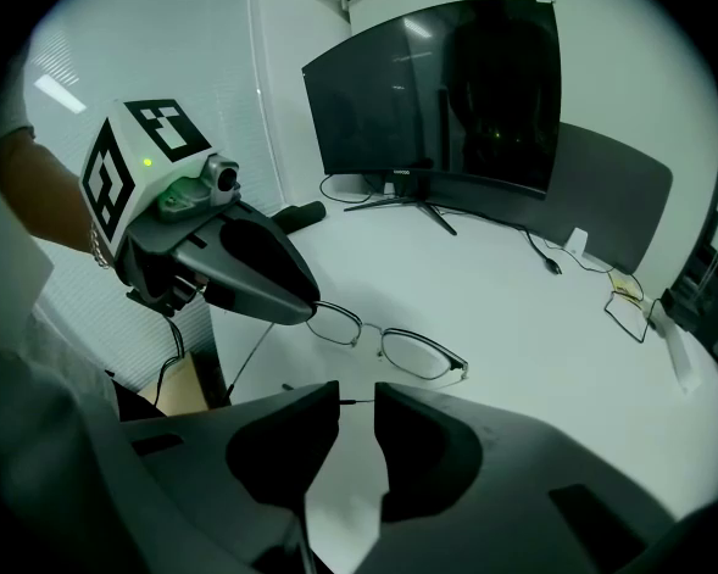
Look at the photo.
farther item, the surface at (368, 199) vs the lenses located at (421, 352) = the surface at (368, 199)
